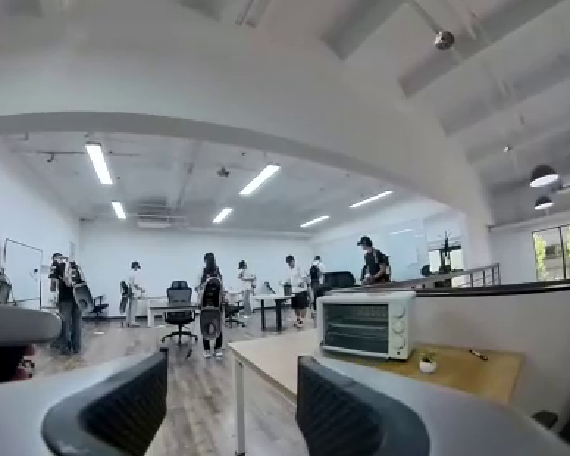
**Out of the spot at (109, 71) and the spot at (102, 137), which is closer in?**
The spot at (109, 71)

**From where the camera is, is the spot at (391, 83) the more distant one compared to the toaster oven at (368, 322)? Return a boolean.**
True

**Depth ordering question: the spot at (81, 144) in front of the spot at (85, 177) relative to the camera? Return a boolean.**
True

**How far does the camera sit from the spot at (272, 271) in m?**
6.08 m

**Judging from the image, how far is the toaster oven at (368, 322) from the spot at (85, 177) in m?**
4.66 m

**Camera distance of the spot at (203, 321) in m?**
2.63 m

